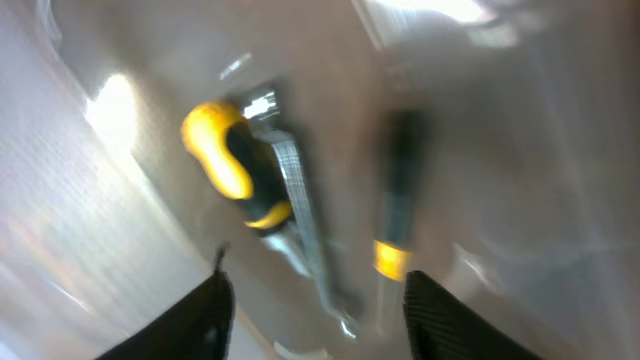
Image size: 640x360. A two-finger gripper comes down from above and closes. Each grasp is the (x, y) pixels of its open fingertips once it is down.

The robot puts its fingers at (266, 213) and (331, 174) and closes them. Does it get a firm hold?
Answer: No

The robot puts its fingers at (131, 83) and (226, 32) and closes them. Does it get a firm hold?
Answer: No

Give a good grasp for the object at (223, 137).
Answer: [[207, 188], [277, 151]]

